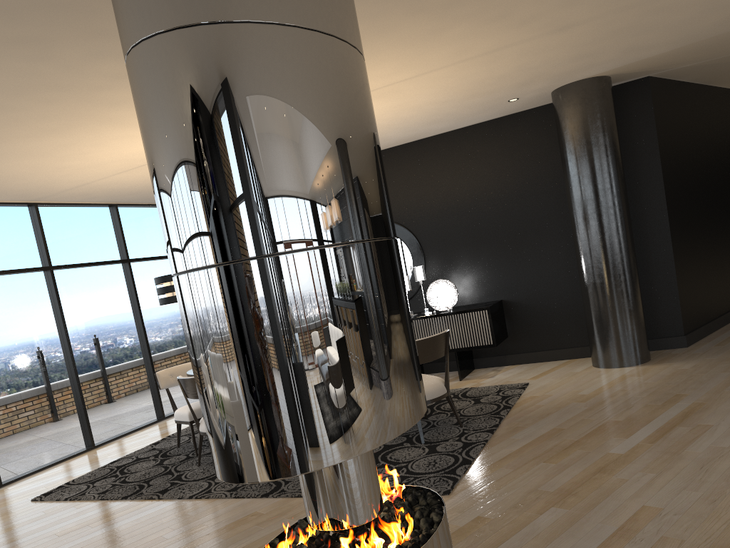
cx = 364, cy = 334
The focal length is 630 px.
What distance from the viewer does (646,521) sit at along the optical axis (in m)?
2.95

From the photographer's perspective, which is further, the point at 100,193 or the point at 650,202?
the point at 100,193

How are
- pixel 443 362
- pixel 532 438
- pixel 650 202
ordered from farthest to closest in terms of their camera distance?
pixel 443 362 → pixel 650 202 → pixel 532 438

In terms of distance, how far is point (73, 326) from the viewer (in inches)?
275

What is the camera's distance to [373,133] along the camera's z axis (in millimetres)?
1995

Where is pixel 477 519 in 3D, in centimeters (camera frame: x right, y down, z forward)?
(60, 98, 333)

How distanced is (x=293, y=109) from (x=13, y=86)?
2600 mm

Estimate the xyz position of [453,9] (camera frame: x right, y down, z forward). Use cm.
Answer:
(50, -183, 355)

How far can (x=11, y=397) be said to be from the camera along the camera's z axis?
20.6 feet

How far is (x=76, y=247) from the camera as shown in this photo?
23.5 feet

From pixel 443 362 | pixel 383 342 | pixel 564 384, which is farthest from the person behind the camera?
pixel 443 362

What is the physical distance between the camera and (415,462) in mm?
4380

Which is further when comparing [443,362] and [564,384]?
[443,362]

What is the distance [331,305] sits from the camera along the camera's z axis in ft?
5.69

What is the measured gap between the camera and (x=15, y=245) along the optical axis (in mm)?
6492

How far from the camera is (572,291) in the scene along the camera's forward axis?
6.83 meters

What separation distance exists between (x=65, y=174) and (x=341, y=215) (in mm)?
4864

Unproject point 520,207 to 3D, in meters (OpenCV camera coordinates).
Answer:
(1.71, -1.39, 6.90)

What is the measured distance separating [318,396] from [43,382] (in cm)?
587

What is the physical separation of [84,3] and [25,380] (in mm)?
4743

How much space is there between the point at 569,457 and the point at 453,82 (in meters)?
3.07

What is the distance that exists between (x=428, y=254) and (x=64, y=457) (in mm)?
4605
